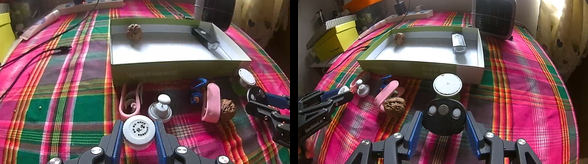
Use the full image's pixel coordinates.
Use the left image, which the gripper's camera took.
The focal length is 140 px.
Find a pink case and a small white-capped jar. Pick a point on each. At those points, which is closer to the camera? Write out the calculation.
Pink case: pixel (211, 102), depth ≈ 14.1 cm
Small white-capped jar: pixel (139, 131), depth ≈ 10.7 cm
Comparison: 10.7 < 14.1
Answer: small white-capped jar
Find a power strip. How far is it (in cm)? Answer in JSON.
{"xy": [90, 3], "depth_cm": 37.9}
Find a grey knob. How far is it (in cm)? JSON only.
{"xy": [160, 109], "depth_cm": 13.7}
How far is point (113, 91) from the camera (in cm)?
17.2
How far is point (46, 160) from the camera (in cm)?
10.8
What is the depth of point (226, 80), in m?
0.20
